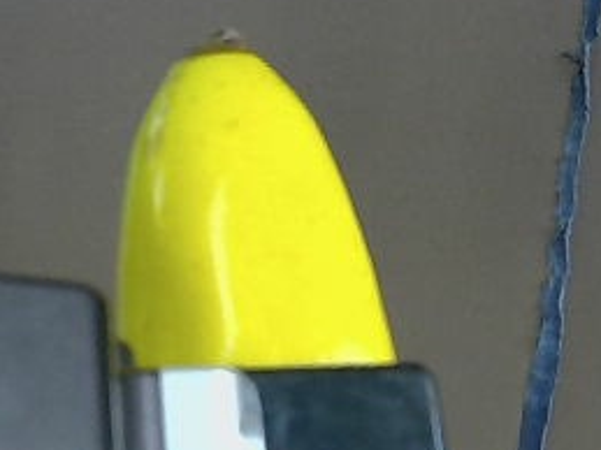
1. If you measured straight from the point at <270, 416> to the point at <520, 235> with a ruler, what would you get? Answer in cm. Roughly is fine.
28 cm
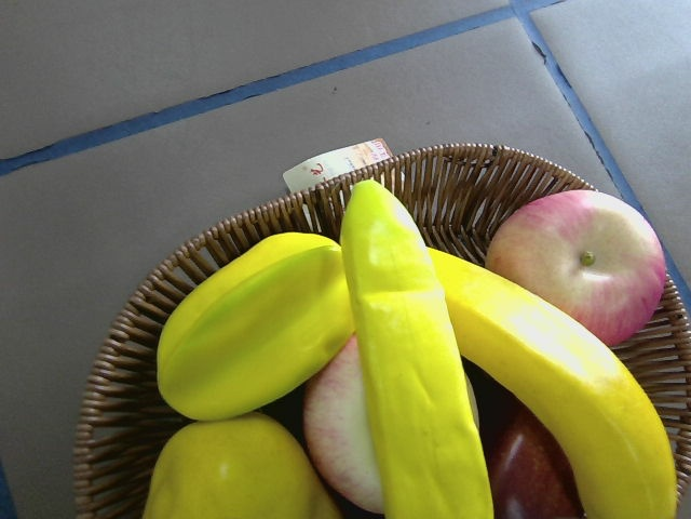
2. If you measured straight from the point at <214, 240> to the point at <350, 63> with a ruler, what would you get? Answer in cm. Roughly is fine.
16 cm
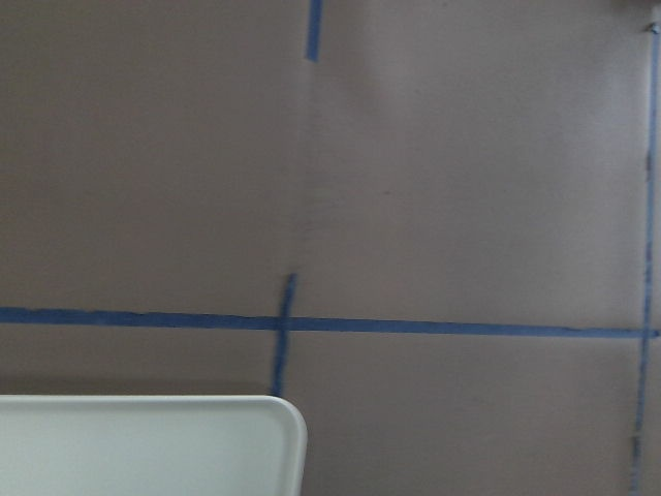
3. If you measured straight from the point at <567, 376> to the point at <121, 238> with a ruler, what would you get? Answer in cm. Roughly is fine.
41 cm
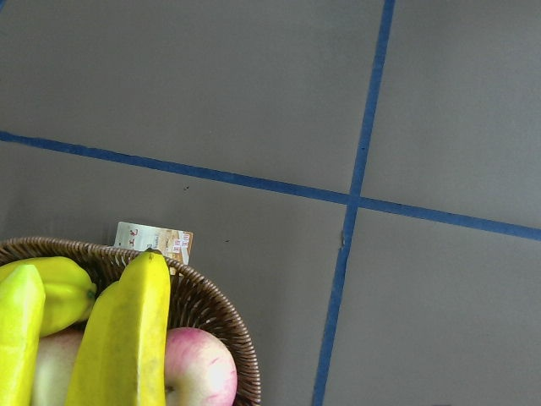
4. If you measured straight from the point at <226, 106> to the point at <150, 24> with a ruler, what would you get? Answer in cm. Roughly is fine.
12 cm
